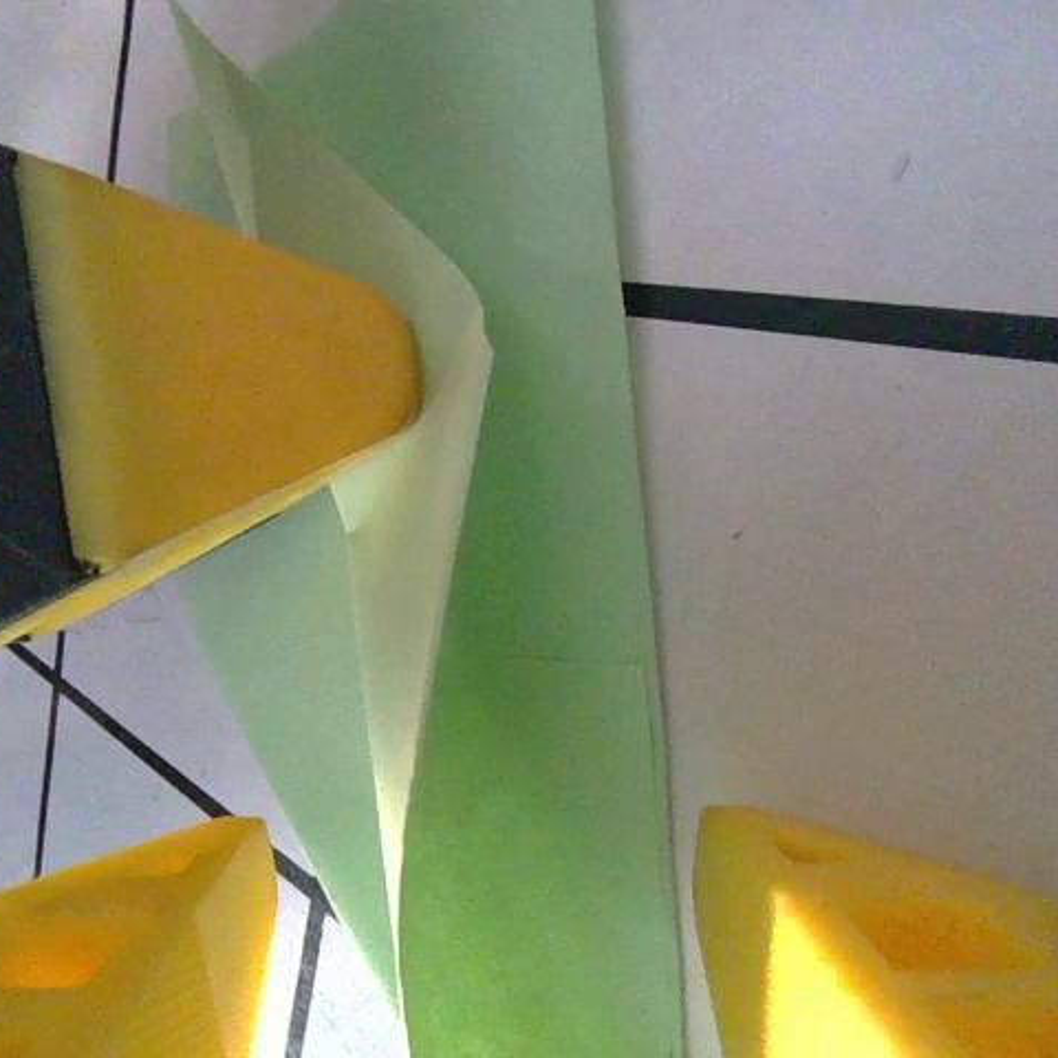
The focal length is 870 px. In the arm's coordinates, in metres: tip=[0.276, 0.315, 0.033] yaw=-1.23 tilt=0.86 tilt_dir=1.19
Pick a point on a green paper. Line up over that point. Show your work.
Green paper: at (527, 662)
Spot straight below the gripper: (591, 818)
Gap right in the image ≈ -0.009 m
Gap up in the image ≈ 0.019 m
Image right, in the arm's axes = (cos(yaw), sin(yaw)) = (cos(-1.23), sin(-1.23)) = (0.334, -0.942)
Image up, in the arm's axes = (-sin(yaw), cos(yaw)) = (0.942, 0.334)
Move = gap right × image right + gap up × image up = -0.009 × (0.334, -0.942) + 0.019 × (0.942, 0.334) = (0.015, 0.015) m
Goal = tip + move = (0.276, 0.315) + (0.015, 0.015) = (0.291, 0.330) m
Length of the move = √(0.015² + 0.015²) = 0.021 m
Lined up before moving (within 0.02 m)? 0.021 ≥ 0.02, so no
